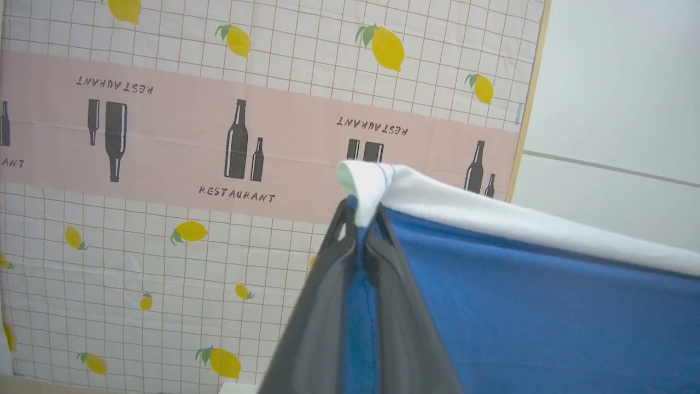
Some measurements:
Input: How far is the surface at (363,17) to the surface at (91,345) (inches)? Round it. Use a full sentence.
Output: From the surface at (363,17) to the surface at (91,345) it is 41 inches.
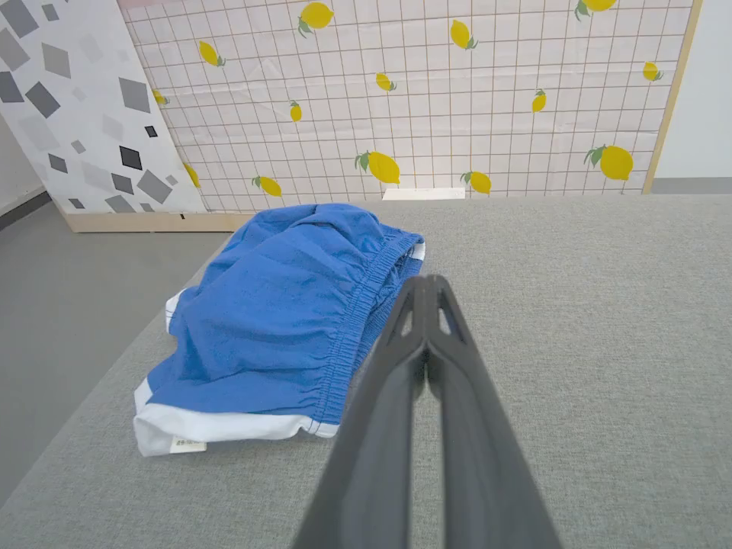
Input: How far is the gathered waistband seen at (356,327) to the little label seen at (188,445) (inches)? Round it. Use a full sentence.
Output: From the gathered waistband seen at (356,327) to the little label seen at (188,445) it is 5 inches.
